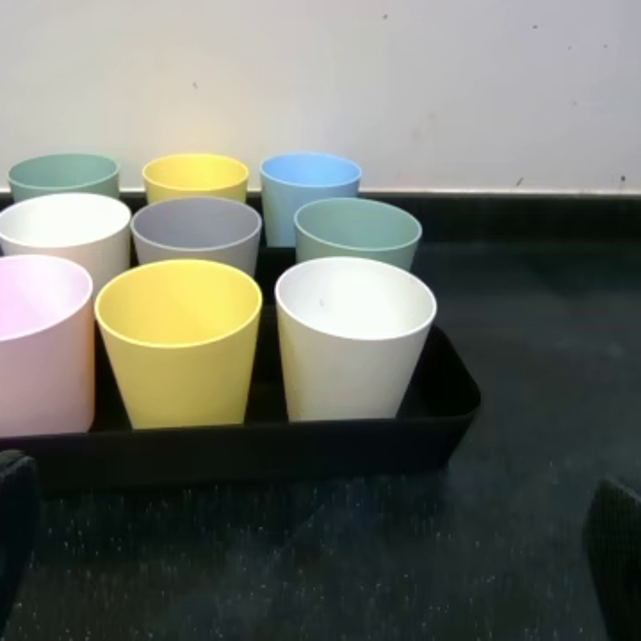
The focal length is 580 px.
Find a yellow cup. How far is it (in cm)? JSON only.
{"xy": [178, 305], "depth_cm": 29.7}
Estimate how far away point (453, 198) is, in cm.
50.7
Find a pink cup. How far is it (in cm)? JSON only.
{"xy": [0, 314], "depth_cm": 28.5}
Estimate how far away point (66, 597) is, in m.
0.231
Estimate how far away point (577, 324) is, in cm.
42.6
